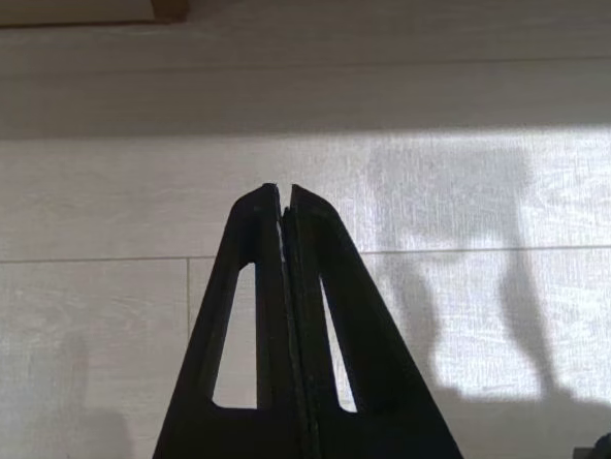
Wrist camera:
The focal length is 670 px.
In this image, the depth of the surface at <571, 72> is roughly 72 centimetres.
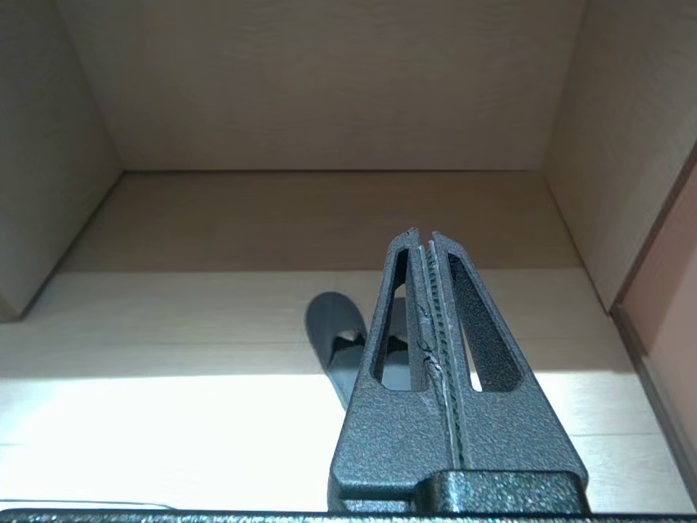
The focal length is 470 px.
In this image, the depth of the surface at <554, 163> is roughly 116 centimetres.
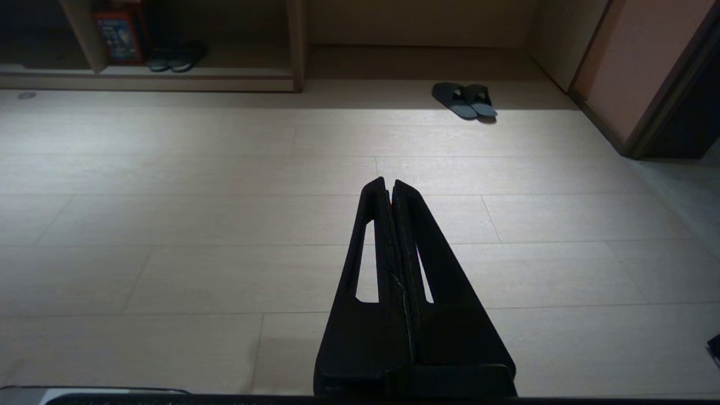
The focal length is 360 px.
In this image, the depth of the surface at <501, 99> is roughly 156 centimetres.
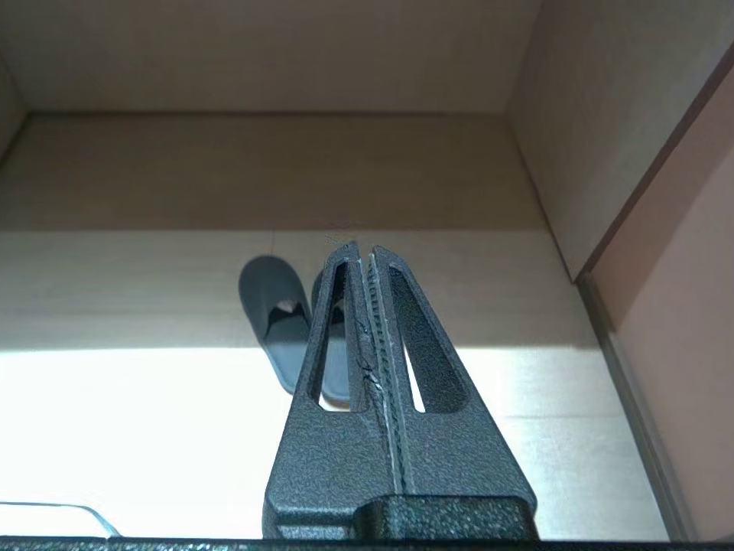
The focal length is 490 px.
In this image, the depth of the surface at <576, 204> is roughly 91 centimetres.
